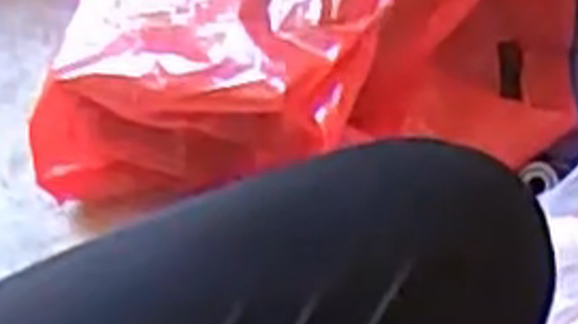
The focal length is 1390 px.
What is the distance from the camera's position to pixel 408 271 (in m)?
0.587

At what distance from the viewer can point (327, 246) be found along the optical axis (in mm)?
587

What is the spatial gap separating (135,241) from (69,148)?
648 millimetres

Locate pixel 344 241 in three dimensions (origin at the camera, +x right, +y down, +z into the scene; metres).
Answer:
(0.024, 0.034, 0.589)

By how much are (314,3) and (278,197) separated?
48.7cm

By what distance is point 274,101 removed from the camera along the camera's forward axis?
105.1 cm

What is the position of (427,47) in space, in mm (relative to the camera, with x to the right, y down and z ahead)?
(118, -97, 1174)

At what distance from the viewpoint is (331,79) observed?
104.2cm

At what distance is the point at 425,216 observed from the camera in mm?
599

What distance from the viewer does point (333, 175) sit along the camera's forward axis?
0.623m

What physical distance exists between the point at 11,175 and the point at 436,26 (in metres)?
0.403

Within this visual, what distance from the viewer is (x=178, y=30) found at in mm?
1116

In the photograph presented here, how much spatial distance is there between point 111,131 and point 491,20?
13.42 inches

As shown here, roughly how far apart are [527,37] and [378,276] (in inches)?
25.53

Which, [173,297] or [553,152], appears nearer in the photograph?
[173,297]

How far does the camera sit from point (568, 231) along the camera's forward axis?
0.820m

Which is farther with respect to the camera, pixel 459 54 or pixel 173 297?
pixel 459 54

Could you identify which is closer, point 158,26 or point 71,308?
point 71,308

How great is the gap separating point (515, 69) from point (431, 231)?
64.0 cm

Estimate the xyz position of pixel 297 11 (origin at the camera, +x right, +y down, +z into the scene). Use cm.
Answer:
(0.7, -11.8, 108.5)

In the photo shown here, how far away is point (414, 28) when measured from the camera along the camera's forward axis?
1.160m
